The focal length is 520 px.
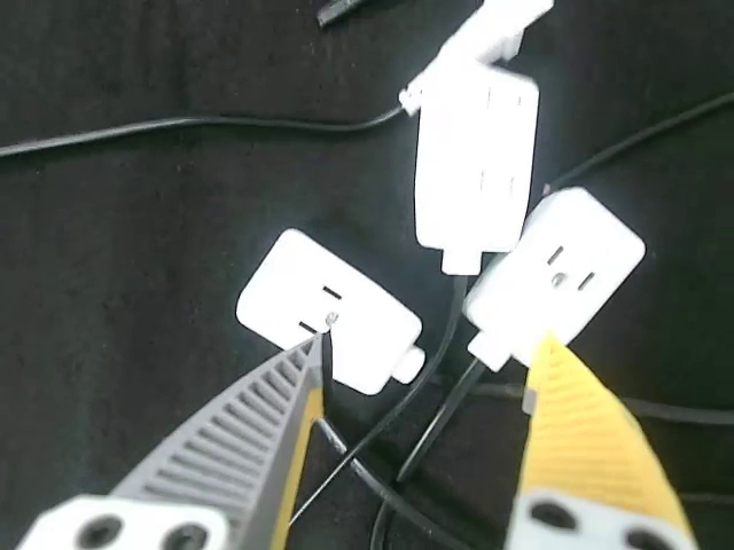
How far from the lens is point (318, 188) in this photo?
16.2 centimetres

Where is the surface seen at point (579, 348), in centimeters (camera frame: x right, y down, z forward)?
(7.3, 2.6, 16.9)

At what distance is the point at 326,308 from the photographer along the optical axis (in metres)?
0.144

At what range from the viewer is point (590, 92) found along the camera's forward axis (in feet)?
0.536

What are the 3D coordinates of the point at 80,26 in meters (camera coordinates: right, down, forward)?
(-0.082, -0.072, 0.156)

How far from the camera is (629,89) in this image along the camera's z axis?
0.538 feet

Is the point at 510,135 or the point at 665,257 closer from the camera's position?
the point at 510,135

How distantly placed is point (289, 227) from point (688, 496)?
0.521 ft

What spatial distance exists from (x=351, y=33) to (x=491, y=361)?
0.107 m

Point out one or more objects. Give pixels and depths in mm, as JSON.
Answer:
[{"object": "longer socket", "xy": [477, 162], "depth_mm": 140}, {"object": "white plug", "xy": [494, 30], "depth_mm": 143}]

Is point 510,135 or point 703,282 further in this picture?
point 703,282

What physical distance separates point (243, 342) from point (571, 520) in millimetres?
112

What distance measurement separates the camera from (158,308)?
6.38 inches

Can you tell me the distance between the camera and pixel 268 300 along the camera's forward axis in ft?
0.466

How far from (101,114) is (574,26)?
146 mm

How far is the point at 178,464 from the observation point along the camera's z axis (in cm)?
8.6

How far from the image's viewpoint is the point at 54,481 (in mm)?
164

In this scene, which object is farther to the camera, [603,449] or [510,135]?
[510,135]
